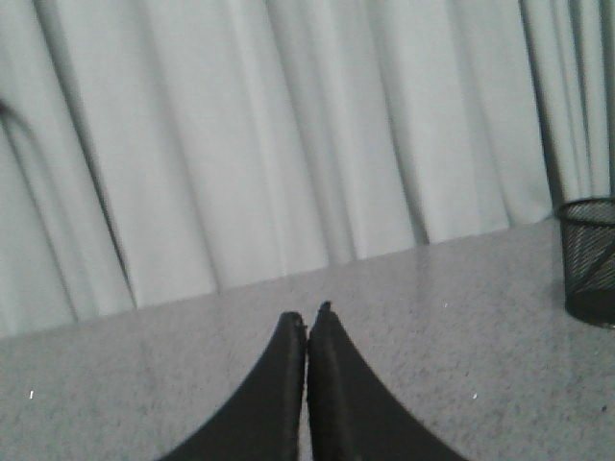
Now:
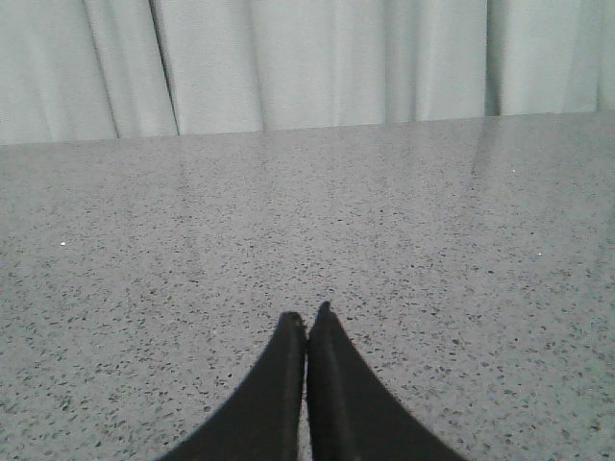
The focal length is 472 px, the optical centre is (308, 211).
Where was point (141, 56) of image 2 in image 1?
[96, 243]
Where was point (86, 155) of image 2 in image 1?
[45, 347]
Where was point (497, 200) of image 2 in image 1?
[434, 339]
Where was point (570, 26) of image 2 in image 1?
[469, 164]
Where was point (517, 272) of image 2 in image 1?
[457, 420]
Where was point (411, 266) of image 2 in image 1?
hidden
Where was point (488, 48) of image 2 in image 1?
[406, 188]
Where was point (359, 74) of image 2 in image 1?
[299, 228]
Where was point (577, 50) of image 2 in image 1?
[479, 181]
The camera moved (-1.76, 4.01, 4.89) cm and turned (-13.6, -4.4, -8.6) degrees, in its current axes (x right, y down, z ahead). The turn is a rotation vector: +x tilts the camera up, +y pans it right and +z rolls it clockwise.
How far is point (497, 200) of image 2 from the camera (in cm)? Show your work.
Same point in image 1: (434, 339)
Lens distortion: small
Corrected for the turn = (434, 339) rotated by (13.6, 4.4, 8.6) degrees = (456, 245)
Disparity in y = 245 - 200 = 45 px
Pixels from centre = 245 - 211 = 34 px
Depth = (focal length · move down - pixels from centre · move ahead) / disparity = (472 · 4.01 - 34 · 4.89) / 45 = (1892.72 - 166.26) / 45 = 1726.46 / 45 = 38.4 cm
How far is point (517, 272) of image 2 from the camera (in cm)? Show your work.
Same point in image 1: (457, 420)
Lens distortion: small
Corrected for the turn = (457, 420) rotated by (13.6, 4.4, 8.6) degrees = (461, 321)
Disparity in x = 461 - 517 = -56 px
Pixels from centre = 461 - 308 = 153 px
Depth = (focal length · move right - pixels from centre · move ahead) / disparity = (472 · (-1.76) - 153 · 4.89) / (-56) = (-830.72 - 748.17) / (-56) = -1578.89 / (-56) = 28.2 cm
